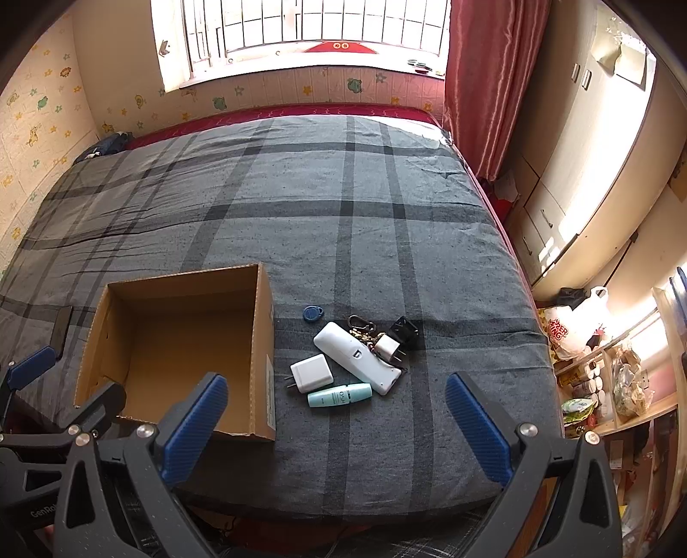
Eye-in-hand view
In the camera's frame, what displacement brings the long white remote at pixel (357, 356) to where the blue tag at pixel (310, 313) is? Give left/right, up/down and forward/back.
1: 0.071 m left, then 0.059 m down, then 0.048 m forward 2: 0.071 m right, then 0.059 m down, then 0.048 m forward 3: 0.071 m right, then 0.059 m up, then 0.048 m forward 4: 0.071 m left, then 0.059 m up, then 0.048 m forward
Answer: 4
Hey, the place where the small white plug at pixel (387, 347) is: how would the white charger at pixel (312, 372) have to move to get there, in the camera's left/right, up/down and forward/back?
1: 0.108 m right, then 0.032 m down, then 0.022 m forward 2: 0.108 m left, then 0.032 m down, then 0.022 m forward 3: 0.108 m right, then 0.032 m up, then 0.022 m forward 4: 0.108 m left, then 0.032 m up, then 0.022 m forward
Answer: 3
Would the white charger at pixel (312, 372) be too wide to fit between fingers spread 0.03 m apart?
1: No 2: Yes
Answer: 2
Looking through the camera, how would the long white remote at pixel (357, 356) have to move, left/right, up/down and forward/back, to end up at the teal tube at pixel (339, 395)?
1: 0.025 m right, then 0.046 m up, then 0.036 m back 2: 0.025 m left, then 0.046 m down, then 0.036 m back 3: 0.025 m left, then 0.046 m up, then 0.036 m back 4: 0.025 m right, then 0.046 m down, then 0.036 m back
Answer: 2
